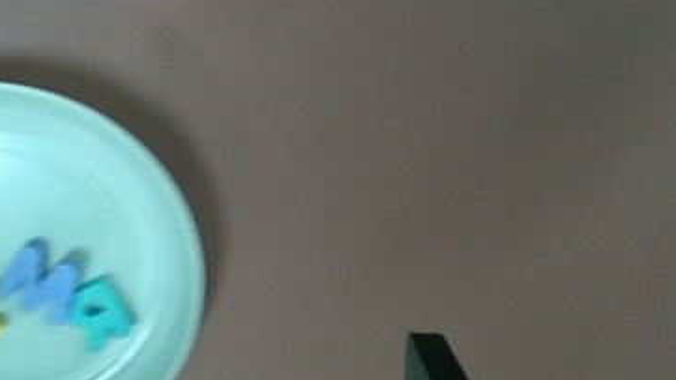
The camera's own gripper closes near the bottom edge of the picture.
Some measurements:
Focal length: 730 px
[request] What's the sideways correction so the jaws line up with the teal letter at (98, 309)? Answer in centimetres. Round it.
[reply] 6 cm left.
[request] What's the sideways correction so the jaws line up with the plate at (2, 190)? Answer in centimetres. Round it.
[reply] 10 cm left.
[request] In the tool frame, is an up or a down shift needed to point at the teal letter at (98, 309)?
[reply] Down.
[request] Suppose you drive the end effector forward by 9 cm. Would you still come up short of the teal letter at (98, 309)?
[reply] Yes.
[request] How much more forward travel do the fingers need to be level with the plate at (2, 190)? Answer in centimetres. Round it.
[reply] 19 cm.
